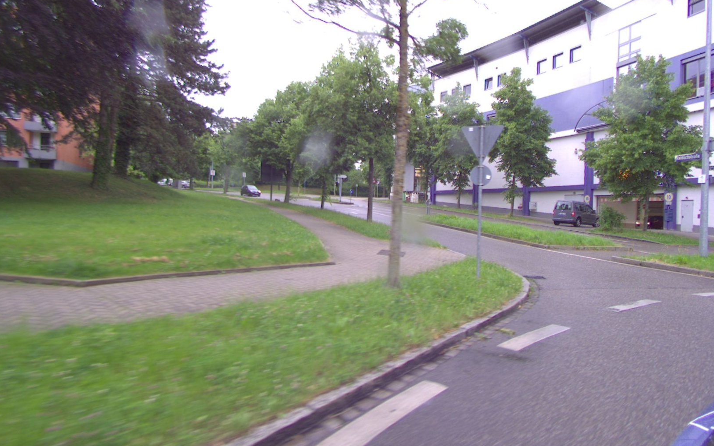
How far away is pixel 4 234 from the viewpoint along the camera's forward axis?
7.60m

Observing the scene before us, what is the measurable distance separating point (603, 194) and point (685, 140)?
50.8ft

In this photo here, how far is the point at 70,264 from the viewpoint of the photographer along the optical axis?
6.37m

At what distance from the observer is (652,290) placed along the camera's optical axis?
8.43 metres

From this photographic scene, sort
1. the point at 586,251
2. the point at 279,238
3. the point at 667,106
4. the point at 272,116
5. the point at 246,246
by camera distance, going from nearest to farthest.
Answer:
the point at 246,246, the point at 279,238, the point at 586,251, the point at 667,106, the point at 272,116

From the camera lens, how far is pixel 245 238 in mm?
10066

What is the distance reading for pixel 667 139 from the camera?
25.2 m

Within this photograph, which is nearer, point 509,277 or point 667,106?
point 509,277

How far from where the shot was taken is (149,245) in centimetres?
804

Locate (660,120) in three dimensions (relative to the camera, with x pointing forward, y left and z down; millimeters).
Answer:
(24141, -16733, -5438)

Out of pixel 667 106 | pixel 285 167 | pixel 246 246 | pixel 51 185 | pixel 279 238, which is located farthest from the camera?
pixel 285 167

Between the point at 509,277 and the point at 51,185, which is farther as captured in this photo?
the point at 51,185

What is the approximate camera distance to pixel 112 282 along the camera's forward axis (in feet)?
20.3

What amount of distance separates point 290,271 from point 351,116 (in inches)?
519

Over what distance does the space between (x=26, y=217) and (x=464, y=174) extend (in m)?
40.7

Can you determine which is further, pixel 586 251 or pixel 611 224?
pixel 611 224

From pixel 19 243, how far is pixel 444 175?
41758 mm

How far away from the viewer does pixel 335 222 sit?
22554 millimetres

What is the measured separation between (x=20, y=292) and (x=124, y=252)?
1966 mm

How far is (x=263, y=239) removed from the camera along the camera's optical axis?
10403 millimetres

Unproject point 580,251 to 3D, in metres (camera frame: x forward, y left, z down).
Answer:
(15.67, -7.95, 0.96)

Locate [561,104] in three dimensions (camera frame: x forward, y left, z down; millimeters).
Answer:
(40654, -19094, -10692)

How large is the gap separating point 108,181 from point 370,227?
17040mm
